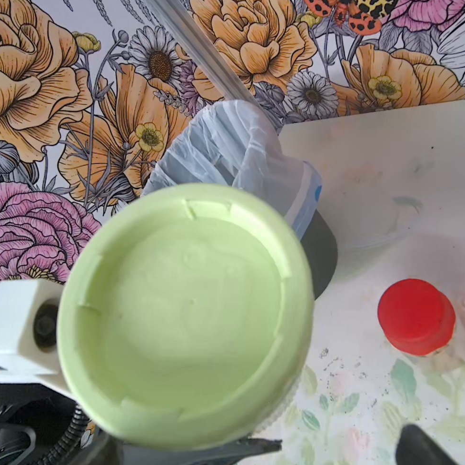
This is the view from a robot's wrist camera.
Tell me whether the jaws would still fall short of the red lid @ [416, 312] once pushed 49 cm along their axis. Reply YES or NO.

NO

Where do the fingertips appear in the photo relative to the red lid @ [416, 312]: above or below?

Below

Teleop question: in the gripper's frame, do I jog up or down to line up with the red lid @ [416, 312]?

Down

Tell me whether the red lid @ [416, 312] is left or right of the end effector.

Right

